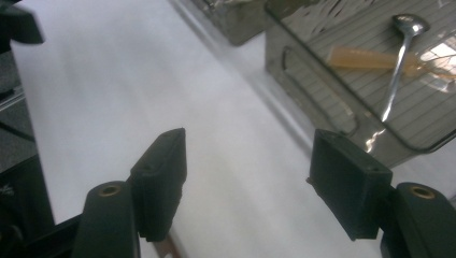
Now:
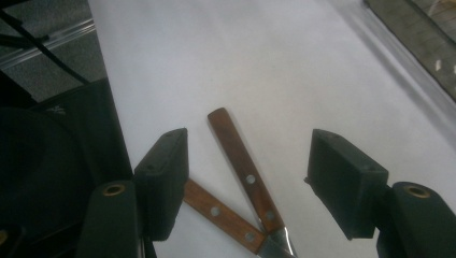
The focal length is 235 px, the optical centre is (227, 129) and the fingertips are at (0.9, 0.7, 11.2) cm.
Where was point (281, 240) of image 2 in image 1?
out of view
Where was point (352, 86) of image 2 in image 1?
[258, 151]
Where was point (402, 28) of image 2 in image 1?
[299, 90]
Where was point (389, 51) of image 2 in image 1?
[290, 114]
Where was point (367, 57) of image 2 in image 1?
[271, 121]
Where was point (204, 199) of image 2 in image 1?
out of view
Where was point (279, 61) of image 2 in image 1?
[196, 132]
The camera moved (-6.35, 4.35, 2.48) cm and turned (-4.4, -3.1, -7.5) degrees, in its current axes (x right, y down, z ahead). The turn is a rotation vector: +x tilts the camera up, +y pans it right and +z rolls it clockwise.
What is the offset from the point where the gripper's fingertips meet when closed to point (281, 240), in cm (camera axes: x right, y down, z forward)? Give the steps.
Match in image 1: out of view, so can't triangulate
Estimated depth ~ 15.1 cm
Right of the camera = (x - centre x) * depth / focal length = (281 - 227) * 15.1 / 235 = 3.5 cm
Down from the camera = (y - centre y) * depth / focal length = (240 - 129) * 15.1 / 235 = 7.1 cm
Offset = (right, down, depth) - fingertips = (3.5, 7.1, 15.1) - (0.9, 0.7, 11.2) = (2.6, 6.4, 3.9) cm
Between the fingers? no
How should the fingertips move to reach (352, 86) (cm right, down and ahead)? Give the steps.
Match in image 1: (258, 151)
Lens distortion: small
Corrected for the turn = (258, 151) rotated by (4.4, 3.1, 7.5) degrees = (269, 138)
Disparity in x = 269 - 352 = -83 px
Pixels from centre = 269 - 227 = 42 px
Depth = (focal length * move right - pixels from centre * move ahead) / disparity = (235 * (-6.35) - 42 * 2.48) / (-83) = (-1492.25 - 104.16) / (-83) = -1596.41 / (-83) = 19.2 cm
Right of the camera = (x - centre x) * depth / focal length = (352 - 227) * 19.2 / 235 = 10.2 cm
Down from the camera = (y - centre y) * depth / focal length = (86 - 129) * 19.2 / 235 = -3.5 cm
Offset = (right, down, depth) - fingertips = (10.2, -3.5, 19.2) - (0.9, 0.7, 11.2) = (9.3, -4.2, 8.0) cm
Between the fingers? no
